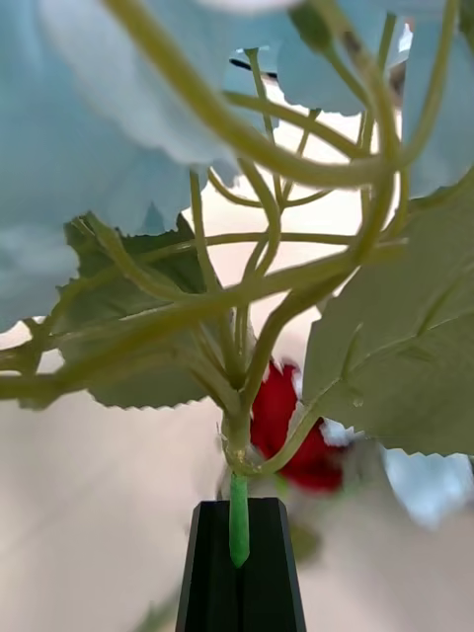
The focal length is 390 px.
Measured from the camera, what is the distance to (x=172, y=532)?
28.6 cm

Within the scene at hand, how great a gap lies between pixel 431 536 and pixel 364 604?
2.26 inches

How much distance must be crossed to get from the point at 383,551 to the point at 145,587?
0.538ft

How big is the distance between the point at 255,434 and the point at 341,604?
111mm

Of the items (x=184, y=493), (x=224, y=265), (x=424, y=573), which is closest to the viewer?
(x=424, y=573)

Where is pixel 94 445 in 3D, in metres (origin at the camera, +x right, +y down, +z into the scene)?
(-0.125, 0.117, 0.352)

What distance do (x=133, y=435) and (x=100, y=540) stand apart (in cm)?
8.4

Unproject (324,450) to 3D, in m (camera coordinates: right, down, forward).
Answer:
(0.060, 0.087, 0.253)

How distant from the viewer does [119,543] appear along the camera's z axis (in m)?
0.29

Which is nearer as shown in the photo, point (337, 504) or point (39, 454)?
point (337, 504)

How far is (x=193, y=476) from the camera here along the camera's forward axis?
0.31 meters

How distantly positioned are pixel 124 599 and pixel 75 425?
0.16 m

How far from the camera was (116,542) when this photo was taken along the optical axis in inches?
11.59

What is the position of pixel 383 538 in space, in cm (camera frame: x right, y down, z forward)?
(9.7, 14.1, 24.5)

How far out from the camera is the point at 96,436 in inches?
14.07

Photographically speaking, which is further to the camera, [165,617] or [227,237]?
[227,237]

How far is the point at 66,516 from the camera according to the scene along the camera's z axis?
319mm

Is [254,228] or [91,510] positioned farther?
[254,228]

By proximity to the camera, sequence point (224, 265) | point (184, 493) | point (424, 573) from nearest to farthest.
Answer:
1. point (424, 573)
2. point (184, 493)
3. point (224, 265)

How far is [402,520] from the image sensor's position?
247 millimetres

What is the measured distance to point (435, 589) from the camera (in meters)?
0.22

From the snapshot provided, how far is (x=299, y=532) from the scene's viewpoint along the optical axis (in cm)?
26.1

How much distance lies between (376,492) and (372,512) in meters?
0.01
